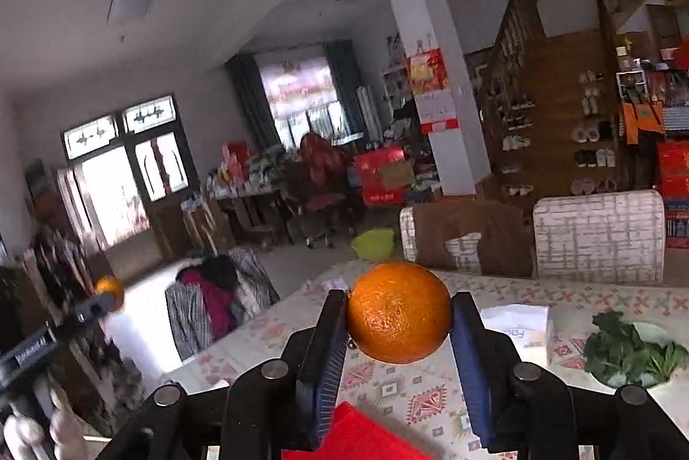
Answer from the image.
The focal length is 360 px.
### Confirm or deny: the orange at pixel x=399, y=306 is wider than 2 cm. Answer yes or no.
Yes.

